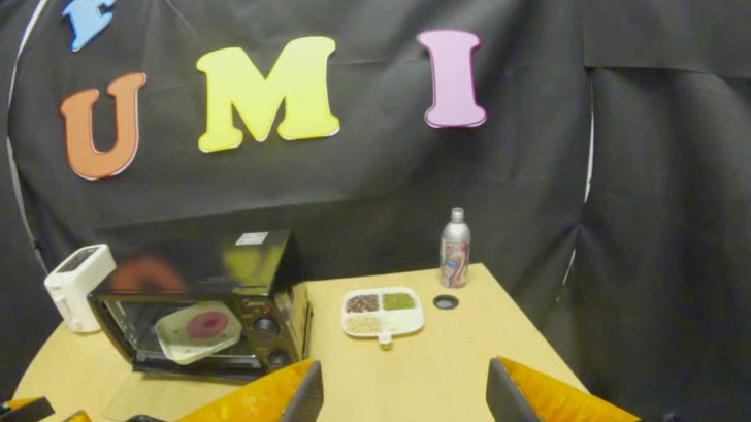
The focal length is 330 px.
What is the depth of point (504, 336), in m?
0.548
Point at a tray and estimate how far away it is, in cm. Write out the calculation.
Location: (380, 321)
Edges: (340, 316), (423, 316)
Size in pixels = 423 − 340 = 83 px
Real size ≈ 16.0 cm
Depth = focal length × real size / size in pixels = 330 × 16.0 / 83 = 63.6 cm
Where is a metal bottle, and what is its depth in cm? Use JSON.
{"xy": [458, 231], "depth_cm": 67.9}
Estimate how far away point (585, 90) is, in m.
0.781
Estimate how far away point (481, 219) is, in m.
0.890
